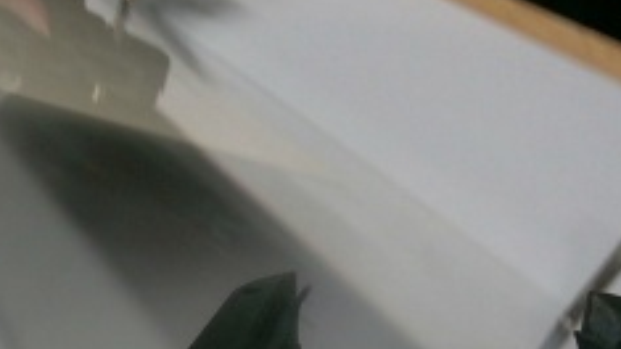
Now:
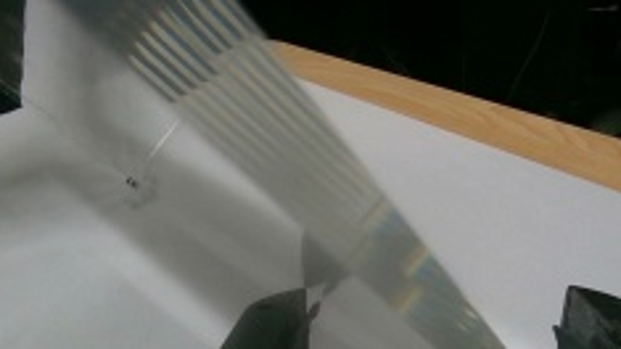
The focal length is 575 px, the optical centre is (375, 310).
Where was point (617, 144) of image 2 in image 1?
out of view
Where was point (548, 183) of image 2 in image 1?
[570, 73]
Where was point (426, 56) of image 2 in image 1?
out of view
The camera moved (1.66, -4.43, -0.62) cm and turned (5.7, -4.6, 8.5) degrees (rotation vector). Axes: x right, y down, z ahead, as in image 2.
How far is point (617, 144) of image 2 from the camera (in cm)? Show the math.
Match in image 1: out of view, so can't triangulate
Estimated depth ≈ 38.8 cm
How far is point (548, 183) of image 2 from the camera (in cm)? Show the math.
Match in image 1: (570, 73)
Lens distortion: small
With the camera's turn undone = (570, 73) rotated by (-5.7, 4.6, -8.5) degrees = (581, 103)
Shift in y = 103 − 183 = -80 px
Pixels from centre = 103 − 310 = -207 px
Depth = (focal length × move down − pixels from centre × move ahead) ÷ shift = (575 × (-4.43) − (-207) × (-0.62)) ÷ (-80) = (-2547.25 − 128.34) ÷ (-80) = -2675.59 ÷ (-80) = 33.4 cm
